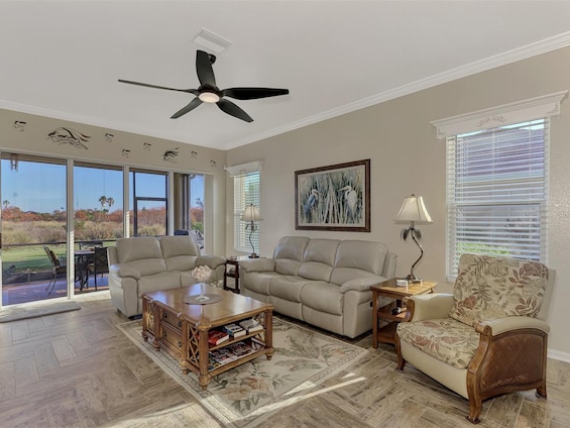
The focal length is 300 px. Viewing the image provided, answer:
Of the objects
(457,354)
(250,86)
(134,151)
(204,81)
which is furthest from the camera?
(134,151)

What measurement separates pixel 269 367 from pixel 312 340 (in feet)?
2.36

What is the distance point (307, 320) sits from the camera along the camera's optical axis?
3524 millimetres

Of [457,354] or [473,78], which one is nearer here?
[457,354]

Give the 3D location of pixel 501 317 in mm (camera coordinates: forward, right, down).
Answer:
(2349, 1648, 789)

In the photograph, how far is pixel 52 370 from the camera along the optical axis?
248 centimetres

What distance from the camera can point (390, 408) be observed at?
2121 millimetres

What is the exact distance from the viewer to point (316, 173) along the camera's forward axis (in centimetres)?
481

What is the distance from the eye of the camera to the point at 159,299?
9.64 ft

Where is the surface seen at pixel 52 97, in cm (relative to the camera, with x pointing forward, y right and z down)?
(388, -316, -159)

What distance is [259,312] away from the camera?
106 inches

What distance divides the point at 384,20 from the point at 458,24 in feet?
2.13

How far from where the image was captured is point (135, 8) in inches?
89.0

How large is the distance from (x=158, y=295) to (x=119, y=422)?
1.33 m

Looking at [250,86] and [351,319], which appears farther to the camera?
[250,86]

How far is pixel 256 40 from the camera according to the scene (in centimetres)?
273

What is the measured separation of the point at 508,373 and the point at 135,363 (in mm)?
2953

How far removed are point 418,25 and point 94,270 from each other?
5.68m

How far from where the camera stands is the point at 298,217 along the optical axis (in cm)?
507

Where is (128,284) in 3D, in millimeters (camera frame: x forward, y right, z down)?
(3684, -2000, 894)

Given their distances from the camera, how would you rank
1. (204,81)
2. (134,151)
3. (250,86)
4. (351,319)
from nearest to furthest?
(204,81) → (351,319) → (250,86) → (134,151)

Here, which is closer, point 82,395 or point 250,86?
point 82,395

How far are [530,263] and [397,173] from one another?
5.85 feet
